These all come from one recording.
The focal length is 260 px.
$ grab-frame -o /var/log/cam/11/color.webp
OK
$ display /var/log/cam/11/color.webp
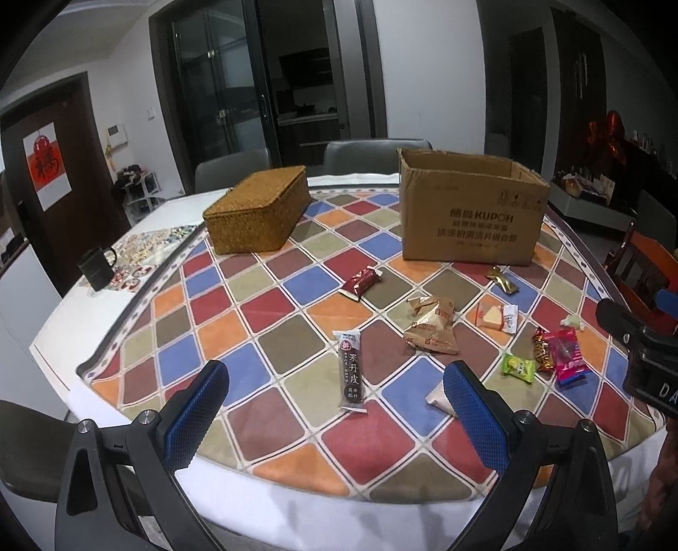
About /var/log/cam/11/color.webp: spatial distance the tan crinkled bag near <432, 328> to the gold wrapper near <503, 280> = 17.2 centimeters
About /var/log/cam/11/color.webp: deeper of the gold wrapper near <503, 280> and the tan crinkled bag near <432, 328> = the gold wrapper
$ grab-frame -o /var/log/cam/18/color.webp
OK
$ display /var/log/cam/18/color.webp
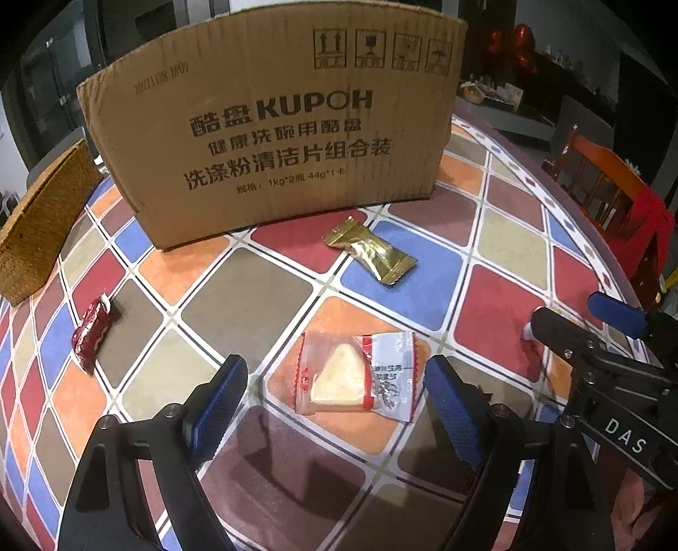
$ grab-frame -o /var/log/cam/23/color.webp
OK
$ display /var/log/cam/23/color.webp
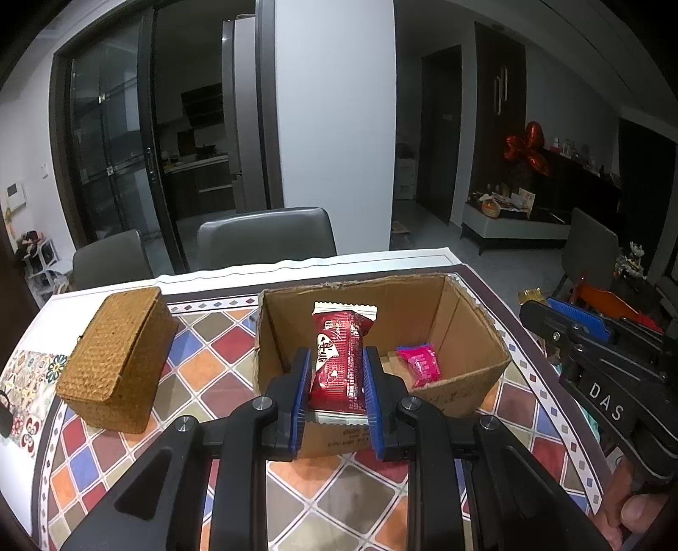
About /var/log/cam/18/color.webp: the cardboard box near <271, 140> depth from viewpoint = 13.1 centimeters
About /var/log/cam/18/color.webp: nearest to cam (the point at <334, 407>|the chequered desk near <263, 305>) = the point at <334, 407>
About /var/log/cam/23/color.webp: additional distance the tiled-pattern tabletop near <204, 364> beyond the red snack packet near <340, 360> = 27.5 centimeters
